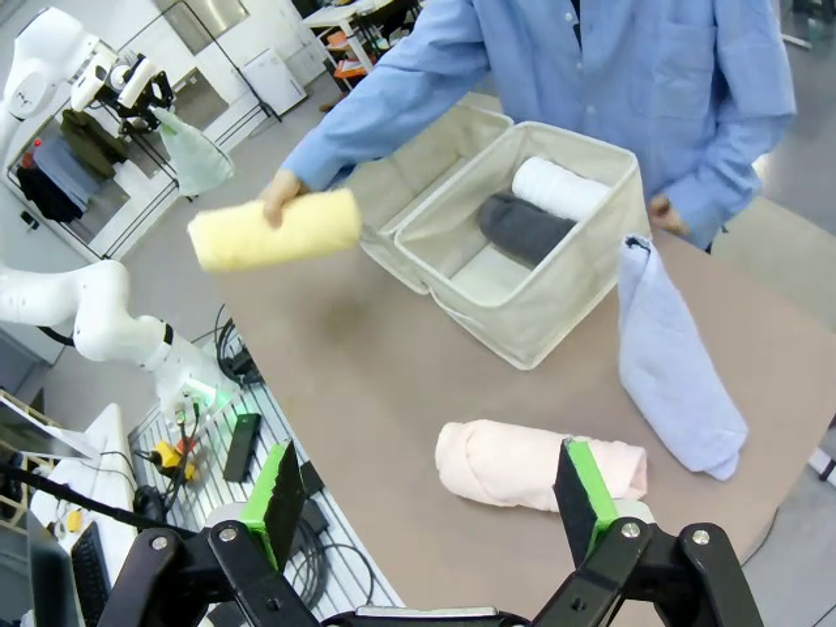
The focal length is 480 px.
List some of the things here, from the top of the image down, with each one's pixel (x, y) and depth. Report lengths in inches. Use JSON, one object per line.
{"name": "white cabinet", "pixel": [272, 80], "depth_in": 145.6}
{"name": "dark hanging jacket", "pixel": [89, 141], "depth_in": 120.2}
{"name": "white rolled towel", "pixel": [546, 184], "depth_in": 23.1}
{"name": "beige fabric storage box", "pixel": [387, 191], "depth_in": 33.5}
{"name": "dark hanging jacket", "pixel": [52, 203], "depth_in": 121.8}
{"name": "dark gray rolled towel", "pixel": [519, 227], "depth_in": 25.0}
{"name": "beige fabric storage box", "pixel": [524, 315], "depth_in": 20.5}
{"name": "light blue folded cloth", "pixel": [665, 367], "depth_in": 16.7}
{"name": "black computer monitor", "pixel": [25, 434], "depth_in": 28.6}
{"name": "white rolled towel", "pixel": [486, 461], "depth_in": 18.6}
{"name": "black keyboard", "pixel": [93, 587], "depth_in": 31.1}

